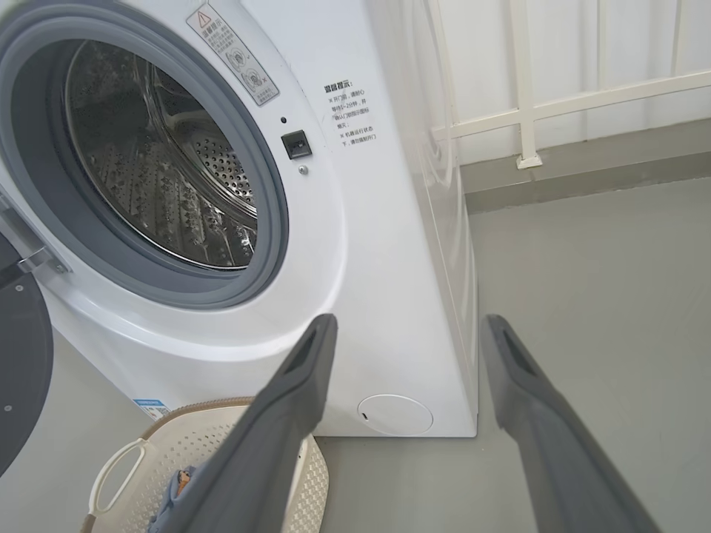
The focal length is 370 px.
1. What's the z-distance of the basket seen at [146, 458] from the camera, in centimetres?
55.9cm
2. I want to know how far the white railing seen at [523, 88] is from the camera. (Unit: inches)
34.3in
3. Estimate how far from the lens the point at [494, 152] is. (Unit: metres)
1.035m
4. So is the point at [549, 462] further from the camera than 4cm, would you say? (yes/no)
yes
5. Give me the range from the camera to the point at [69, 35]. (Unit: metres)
0.316m
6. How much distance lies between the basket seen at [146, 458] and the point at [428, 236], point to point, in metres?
0.537m
